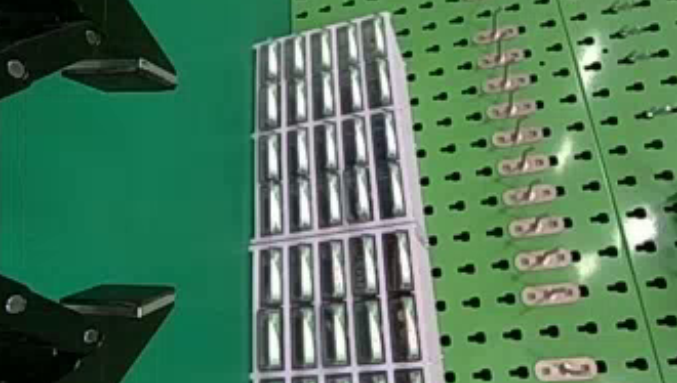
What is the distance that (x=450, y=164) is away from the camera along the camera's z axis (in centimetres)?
71.1

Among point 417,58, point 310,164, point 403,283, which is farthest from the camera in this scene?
point 417,58

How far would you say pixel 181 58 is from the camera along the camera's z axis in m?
0.523

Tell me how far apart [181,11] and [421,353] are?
0.490 m

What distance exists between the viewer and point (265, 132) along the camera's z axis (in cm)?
65.2

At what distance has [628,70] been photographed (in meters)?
0.666

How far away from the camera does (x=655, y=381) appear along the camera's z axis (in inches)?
21.15

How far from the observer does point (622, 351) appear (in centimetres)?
55.8

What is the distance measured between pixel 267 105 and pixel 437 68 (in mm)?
315

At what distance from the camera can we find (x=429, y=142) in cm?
73.5

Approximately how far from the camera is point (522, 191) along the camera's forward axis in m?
0.662

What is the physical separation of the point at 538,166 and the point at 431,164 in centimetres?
16.5

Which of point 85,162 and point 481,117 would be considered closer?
point 85,162

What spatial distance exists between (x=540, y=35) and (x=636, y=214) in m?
0.333

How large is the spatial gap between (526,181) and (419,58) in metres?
0.294

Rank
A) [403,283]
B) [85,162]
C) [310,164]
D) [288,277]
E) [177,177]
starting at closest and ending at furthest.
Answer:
[85,162], [177,177], [403,283], [288,277], [310,164]

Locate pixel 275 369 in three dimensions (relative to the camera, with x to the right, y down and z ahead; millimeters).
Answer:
(-75, 217, 543)

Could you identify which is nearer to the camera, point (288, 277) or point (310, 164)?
point (288, 277)

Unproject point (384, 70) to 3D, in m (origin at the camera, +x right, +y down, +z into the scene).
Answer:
(0.065, -0.170, 0.616)

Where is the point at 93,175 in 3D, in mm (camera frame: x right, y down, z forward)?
(-204, -14, 381)

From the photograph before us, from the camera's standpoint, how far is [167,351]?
43.3cm

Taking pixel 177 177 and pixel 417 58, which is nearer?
pixel 177 177

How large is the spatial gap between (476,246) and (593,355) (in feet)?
0.686
